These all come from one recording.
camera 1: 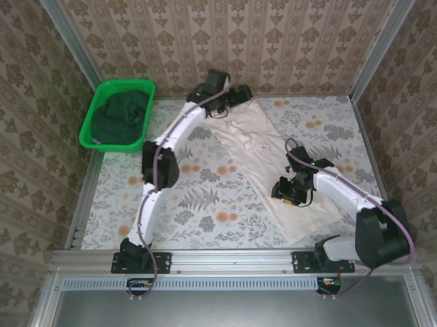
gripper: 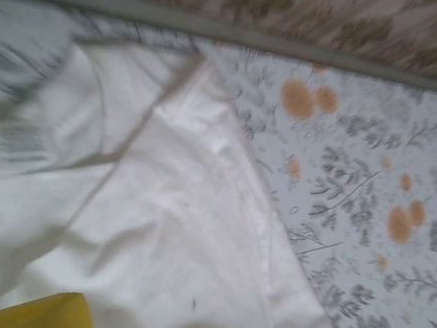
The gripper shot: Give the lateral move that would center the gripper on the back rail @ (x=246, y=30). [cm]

2.4 left

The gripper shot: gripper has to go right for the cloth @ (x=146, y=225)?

no

